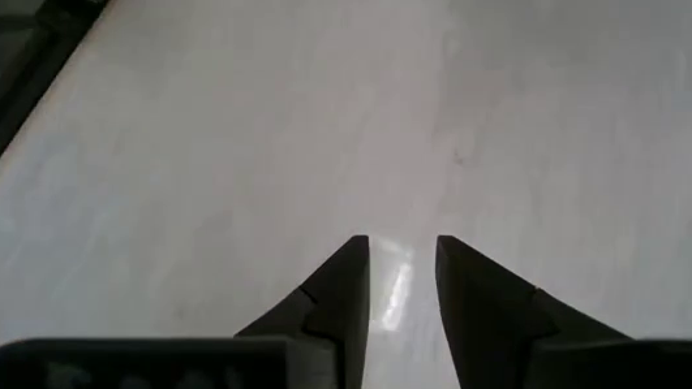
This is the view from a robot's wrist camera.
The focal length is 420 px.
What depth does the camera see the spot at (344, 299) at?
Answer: 0.072 metres.
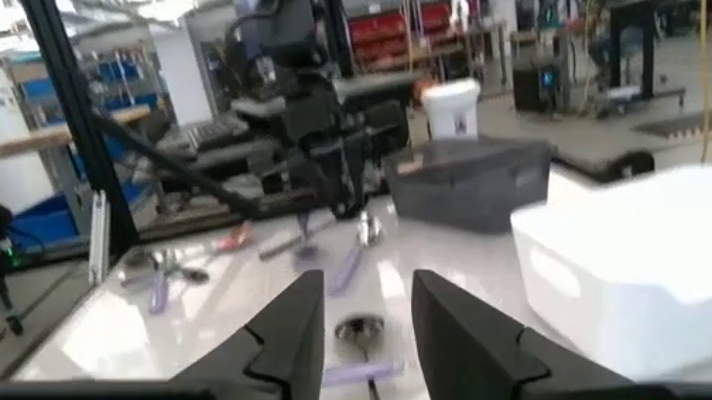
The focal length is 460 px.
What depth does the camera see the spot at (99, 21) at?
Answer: 3.836 metres.
